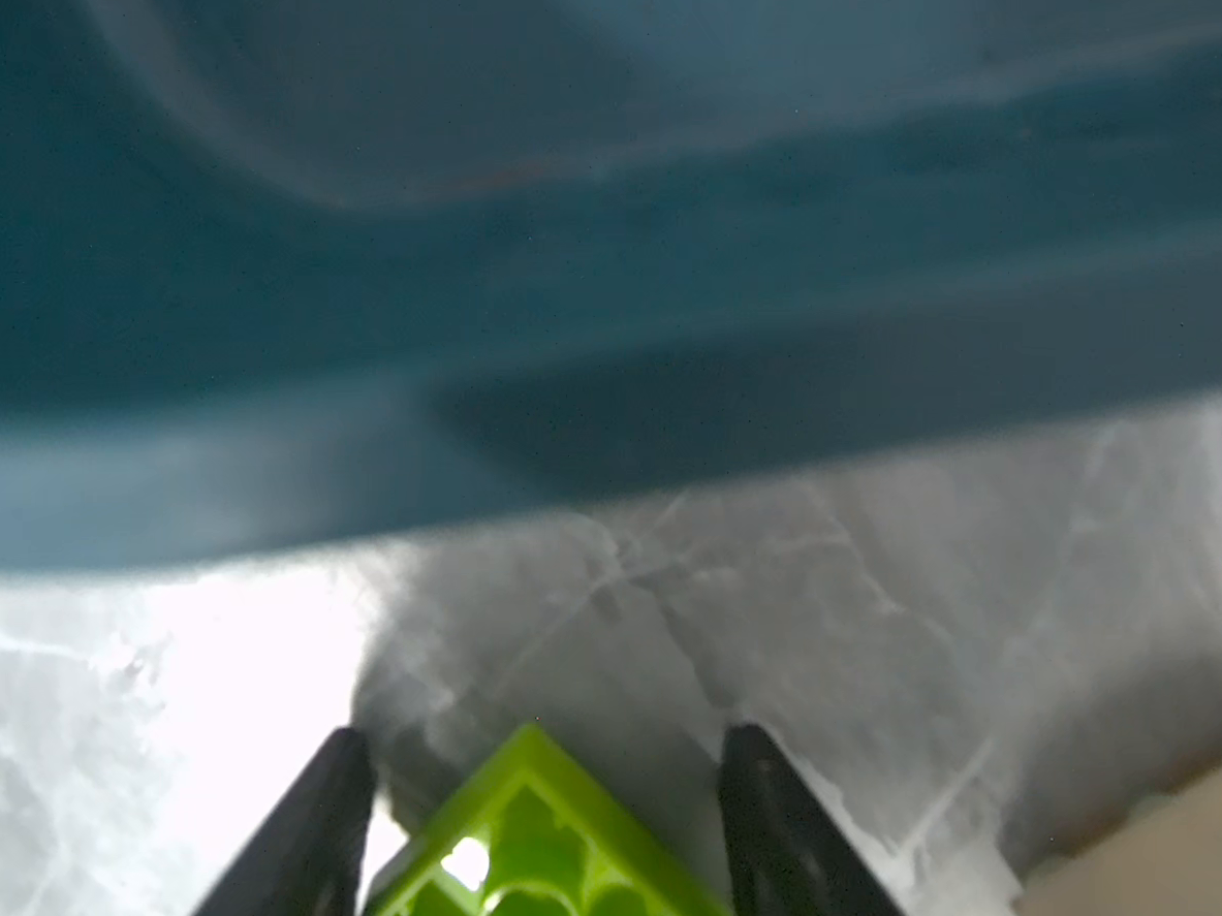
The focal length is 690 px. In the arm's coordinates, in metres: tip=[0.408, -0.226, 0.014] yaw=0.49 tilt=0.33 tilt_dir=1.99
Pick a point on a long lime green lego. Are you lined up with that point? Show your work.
Long lime green lego: at (534, 889)
Spot straight below the gripper: (550, 773)
Gap right in the image ≈ -0.002 m
Gap up in the image ≈ -0.007 m
Image right, in the arm's axes = (cos(yaw), sin(yaw)) = (cos(0.49), sin(0.49)) = (0.882, 0.471)
Image up, in the arm's axes = (-sin(yaw), cos(yaw)) = (-0.471, 0.882)
Move = gap right × image right + gap up × image up = -0.002 × (0.882, 0.471) + (-0.007) × (-0.471, 0.882) = (0.002, -0.007) m
Goal = tip + move = (0.408, -0.226) + (0.002, -0.007) = (0.410, -0.233) m
Length of the move = √(0.002² + (-0.007)²) = 0.007 m
Lined up (within 0.02 m)? 0.007 < 0.02, so yes
